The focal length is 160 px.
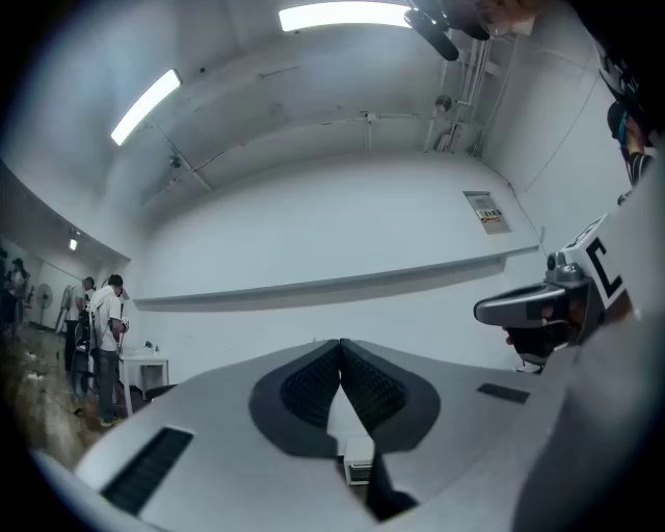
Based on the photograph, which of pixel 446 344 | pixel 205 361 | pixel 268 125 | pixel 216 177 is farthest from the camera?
pixel 216 177

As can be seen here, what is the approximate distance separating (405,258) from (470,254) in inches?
22.88

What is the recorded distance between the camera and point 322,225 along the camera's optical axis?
131.5 centimetres

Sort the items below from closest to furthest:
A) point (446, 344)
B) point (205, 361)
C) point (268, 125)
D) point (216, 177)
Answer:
point (446, 344) < point (205, 361) < point (268, 125) < point (216, 177)

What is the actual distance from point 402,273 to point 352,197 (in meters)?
0.832

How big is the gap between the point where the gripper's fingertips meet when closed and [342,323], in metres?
1.099

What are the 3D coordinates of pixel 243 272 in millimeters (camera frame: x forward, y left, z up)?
(1227, 791, -72)

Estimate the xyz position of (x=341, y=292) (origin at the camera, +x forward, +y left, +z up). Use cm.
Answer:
(123.6, -4.2, -22.5)

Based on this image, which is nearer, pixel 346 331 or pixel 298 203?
pixel 346 331

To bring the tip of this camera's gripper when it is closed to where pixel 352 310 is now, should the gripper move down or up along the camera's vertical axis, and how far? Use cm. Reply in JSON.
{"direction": "down", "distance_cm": 29.8}

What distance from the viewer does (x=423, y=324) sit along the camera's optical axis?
1048mm

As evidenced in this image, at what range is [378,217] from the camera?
1.287 metres

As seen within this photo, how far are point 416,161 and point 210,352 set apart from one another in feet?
9.975

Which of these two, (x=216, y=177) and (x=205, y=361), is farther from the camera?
(x=216, y=177)

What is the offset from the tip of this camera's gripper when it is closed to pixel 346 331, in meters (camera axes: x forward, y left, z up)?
(0.996, -0.070, -0.449)

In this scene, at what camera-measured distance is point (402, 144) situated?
1.650 meters

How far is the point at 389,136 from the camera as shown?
155.1 cm

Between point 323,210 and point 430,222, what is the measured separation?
3.138 feet

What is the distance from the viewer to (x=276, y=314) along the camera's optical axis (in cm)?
122.1

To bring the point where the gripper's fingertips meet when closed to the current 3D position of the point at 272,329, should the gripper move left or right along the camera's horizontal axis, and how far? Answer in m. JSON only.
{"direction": "left", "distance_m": 0.522}

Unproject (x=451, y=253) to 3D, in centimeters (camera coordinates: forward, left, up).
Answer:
(107.6, -91.3, 9.0)

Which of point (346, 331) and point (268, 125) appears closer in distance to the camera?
point (346, 331)

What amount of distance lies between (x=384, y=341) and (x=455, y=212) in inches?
51.86

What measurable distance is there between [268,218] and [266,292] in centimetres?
71.6

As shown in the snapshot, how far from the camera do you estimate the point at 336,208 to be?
4.541ft

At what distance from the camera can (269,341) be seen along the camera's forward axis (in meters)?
1.133

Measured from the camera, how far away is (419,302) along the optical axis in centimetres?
112.0
